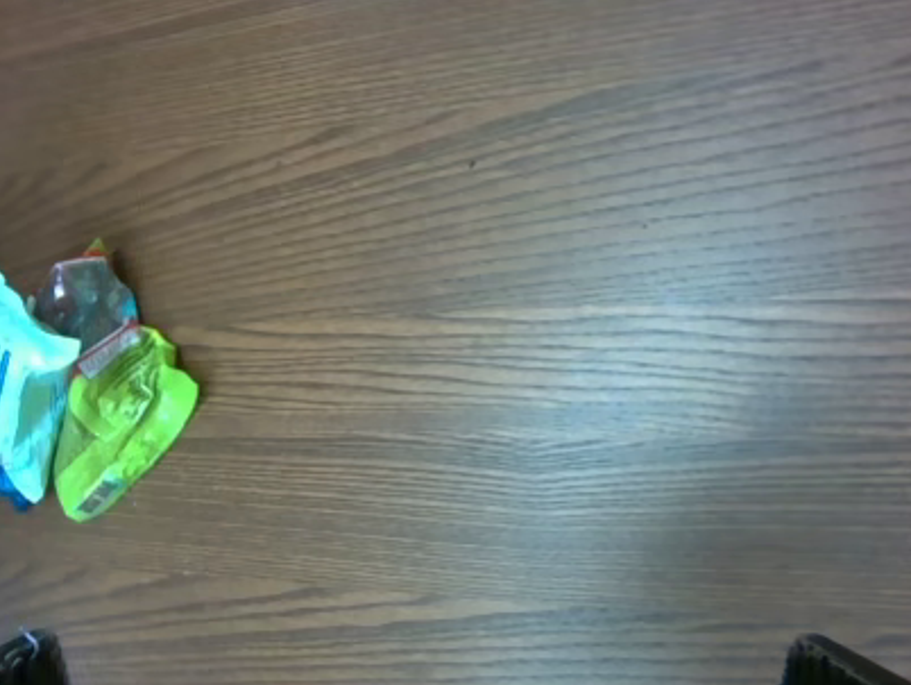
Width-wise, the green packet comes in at 73 mm.
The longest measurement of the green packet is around 110 mm.
